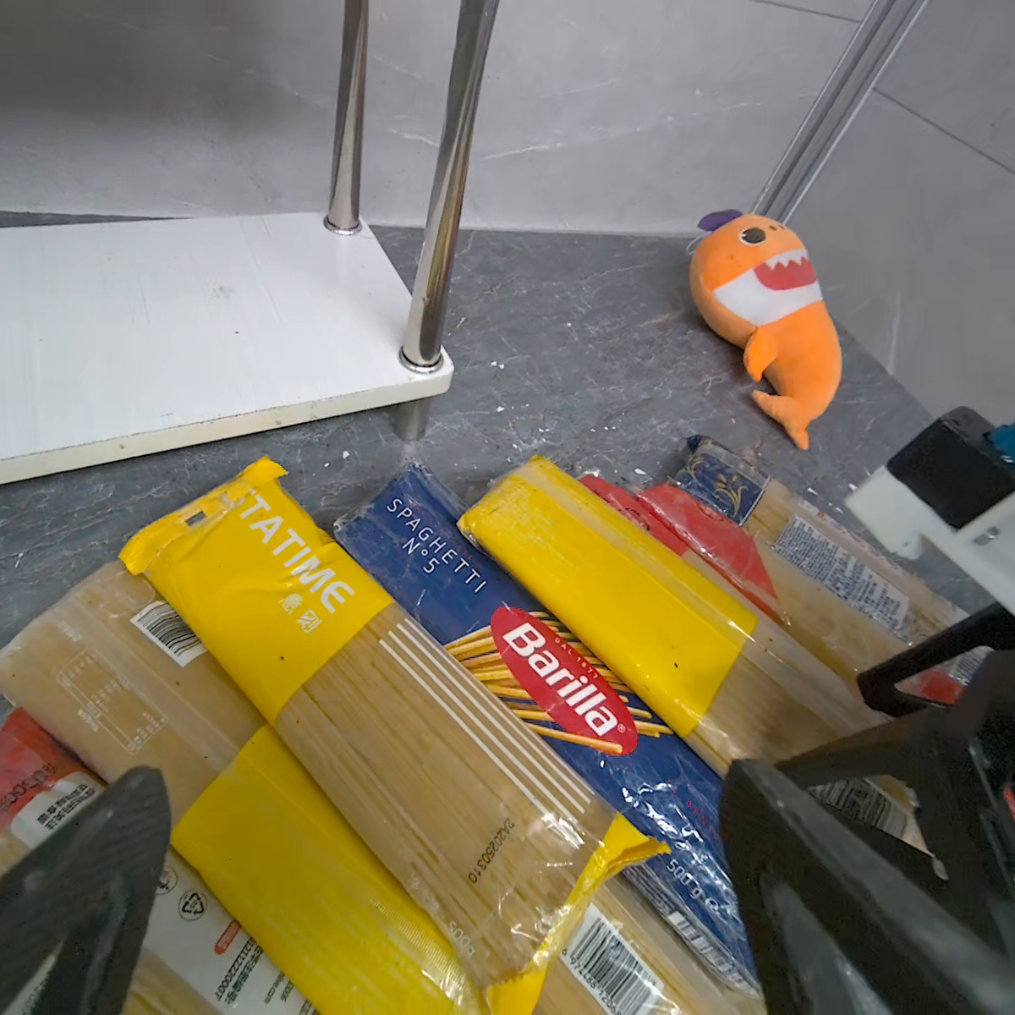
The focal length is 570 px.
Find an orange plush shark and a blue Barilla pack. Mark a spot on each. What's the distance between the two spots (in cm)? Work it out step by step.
Orange plush shark: at (754, 283), depth ≈ 53.7 cm
Blue Barilla pack: at (399, 534), depth ≈ 30.7 cm
Gap in the image plane ≈ 37.6 cm
Depth gap = 53.7 − 30.7 = 23.0 cm
Straight-line distance = √(gap in the image plane² + depth gap²) = √(37.6² + 23.0²) = 44.1 cm
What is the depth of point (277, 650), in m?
0.265
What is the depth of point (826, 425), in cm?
55.0
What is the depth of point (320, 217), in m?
0.463
